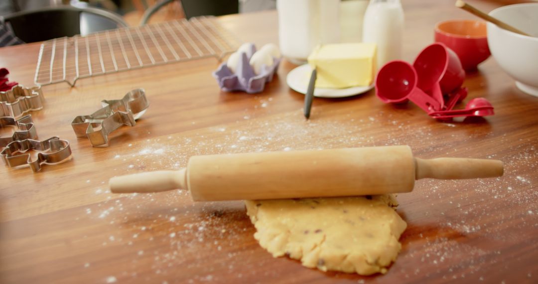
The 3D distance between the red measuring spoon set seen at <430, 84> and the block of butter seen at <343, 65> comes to 12.7 centimeters.
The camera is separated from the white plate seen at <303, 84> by 93.7 centimeters.
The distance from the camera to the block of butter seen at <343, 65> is 89.9 centimeters.
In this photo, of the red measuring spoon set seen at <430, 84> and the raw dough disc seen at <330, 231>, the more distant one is the red measuring spoon set.
